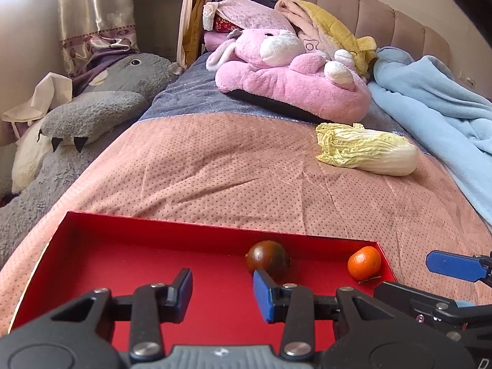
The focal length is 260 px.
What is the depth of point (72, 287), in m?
0.20
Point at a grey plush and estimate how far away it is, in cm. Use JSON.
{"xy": [87, 113], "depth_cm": 61.7}
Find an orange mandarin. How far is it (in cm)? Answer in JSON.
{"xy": [365, 263], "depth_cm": 23.1}
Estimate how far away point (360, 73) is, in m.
0.95
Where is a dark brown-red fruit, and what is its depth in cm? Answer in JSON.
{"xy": [267, 259], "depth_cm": 21.8}
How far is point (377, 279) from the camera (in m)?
0.24
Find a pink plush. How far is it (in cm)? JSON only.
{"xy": [288, 78], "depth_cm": 47.2}
